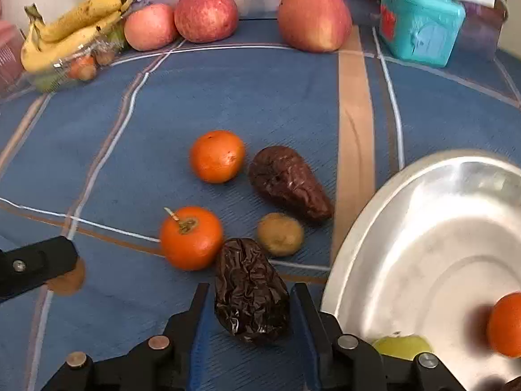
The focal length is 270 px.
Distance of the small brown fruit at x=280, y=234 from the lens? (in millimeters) The small brown fruit at x=280, y=234 sits about 143 mm away.
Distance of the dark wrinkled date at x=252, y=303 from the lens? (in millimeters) The dark wrinkled date at x=252, y=303 sits about 120 mm away.
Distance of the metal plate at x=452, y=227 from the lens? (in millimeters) The metal plate at x=452, y=227 sits about 141 mm away.
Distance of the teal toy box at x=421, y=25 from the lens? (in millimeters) The teal toy box at x=421, y=25 sits about 174 mm away.
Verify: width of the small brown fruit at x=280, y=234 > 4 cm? No.
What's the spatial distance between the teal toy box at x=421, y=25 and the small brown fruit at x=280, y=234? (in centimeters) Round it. About 25 cm.
